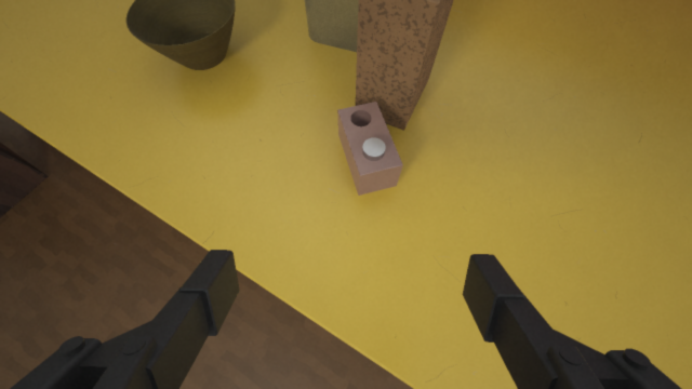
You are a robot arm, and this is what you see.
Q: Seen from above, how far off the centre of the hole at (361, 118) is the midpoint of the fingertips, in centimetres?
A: 16.0 centimetres
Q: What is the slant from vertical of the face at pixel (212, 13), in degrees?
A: 29°
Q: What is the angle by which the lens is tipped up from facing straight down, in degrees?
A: 25°
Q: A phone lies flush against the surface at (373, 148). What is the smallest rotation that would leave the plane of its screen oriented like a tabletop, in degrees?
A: 0°
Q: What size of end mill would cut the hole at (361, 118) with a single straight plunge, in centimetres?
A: 1.9 centimetres
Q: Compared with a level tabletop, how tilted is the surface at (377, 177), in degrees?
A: 90°
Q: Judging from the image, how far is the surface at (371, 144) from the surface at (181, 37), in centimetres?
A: 29.1 centimetres
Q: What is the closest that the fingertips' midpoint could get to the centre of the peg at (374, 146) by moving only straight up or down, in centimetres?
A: 12.5 centimetres
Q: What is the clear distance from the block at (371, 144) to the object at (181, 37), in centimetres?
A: 15.1 centimetres
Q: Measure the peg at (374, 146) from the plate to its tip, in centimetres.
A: 0.7 centimetres
